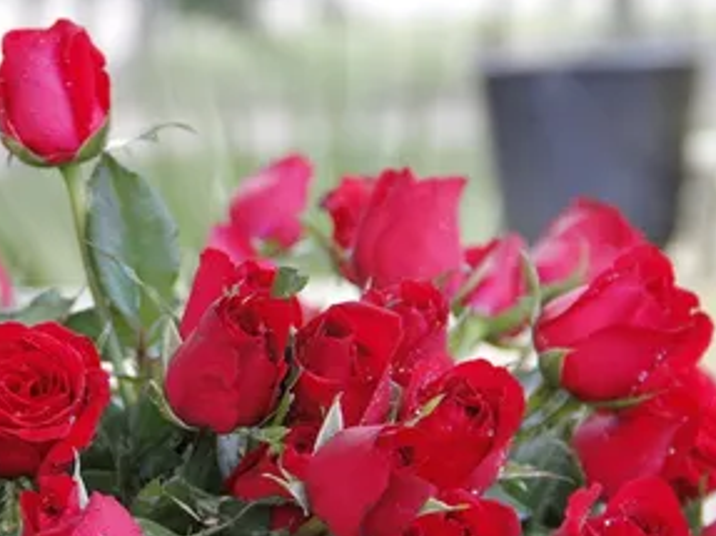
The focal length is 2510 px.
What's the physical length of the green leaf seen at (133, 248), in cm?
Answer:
5.9
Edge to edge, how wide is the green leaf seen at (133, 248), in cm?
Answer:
2.9
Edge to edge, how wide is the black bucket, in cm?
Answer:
26.0
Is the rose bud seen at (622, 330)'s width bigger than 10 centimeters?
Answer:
no
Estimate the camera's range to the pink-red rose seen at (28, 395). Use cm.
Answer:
71.7
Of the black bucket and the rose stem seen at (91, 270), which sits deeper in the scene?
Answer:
black bucket
